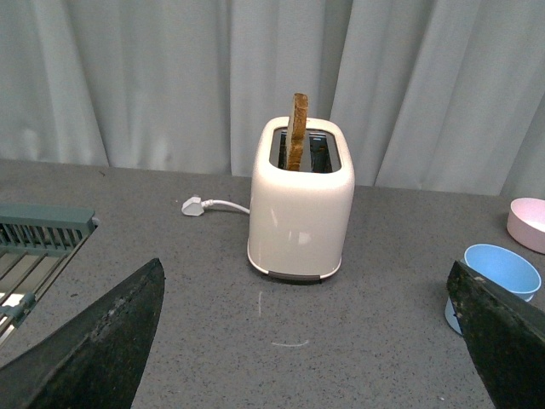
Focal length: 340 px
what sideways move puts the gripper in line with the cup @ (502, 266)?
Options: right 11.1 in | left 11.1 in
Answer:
right 11.1 in
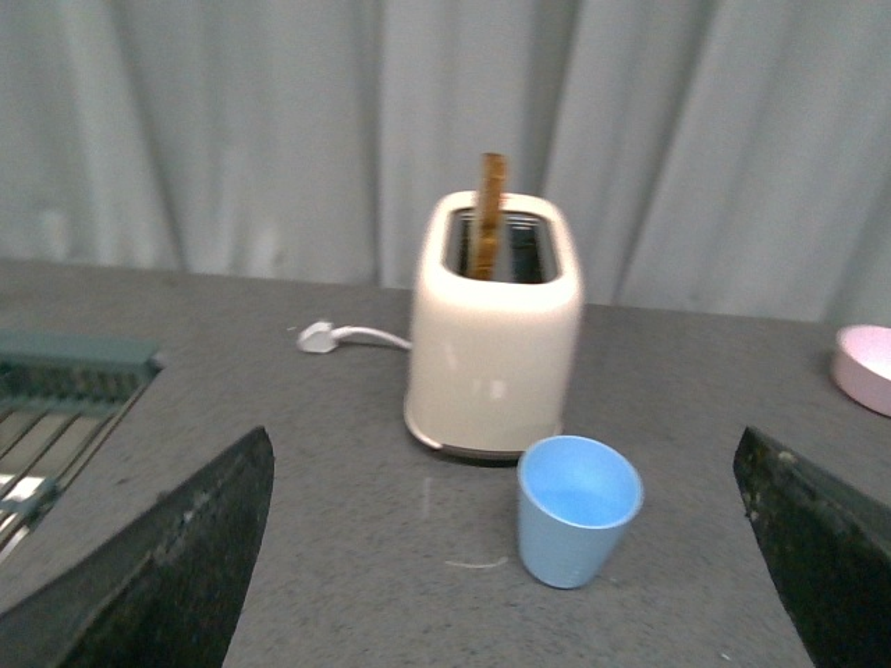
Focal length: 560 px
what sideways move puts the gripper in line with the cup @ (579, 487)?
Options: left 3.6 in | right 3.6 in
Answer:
right 3.6 in
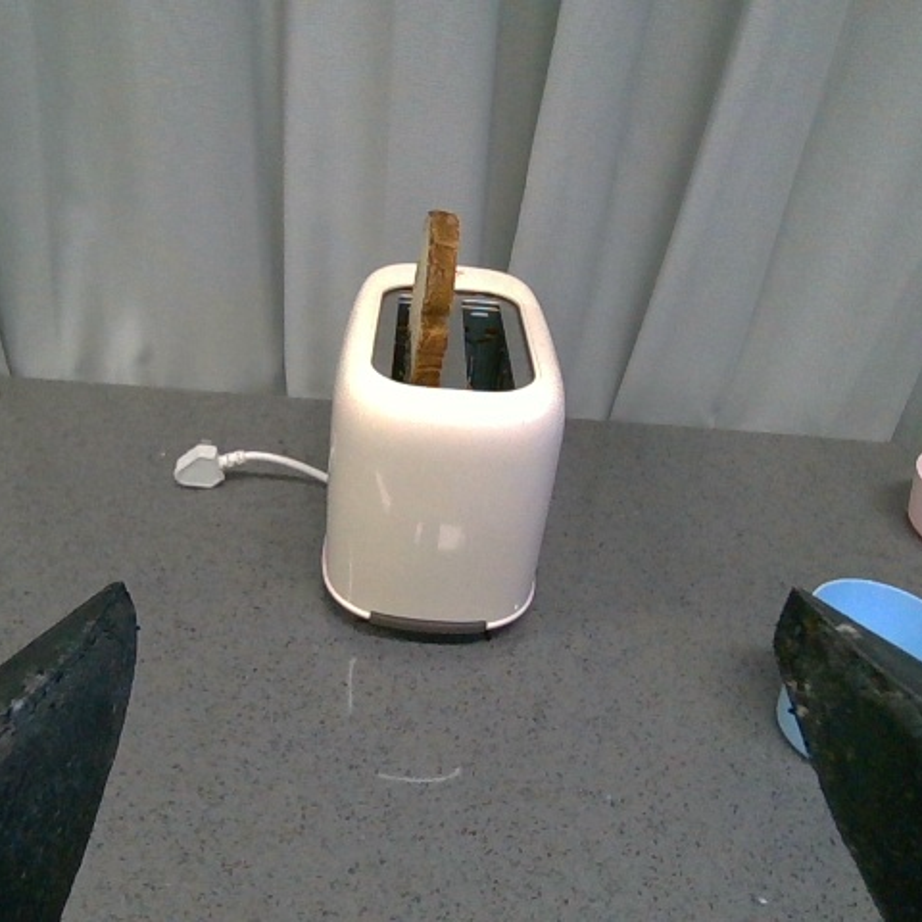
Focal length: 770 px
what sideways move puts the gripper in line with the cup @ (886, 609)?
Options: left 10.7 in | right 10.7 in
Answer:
right 10.7 in
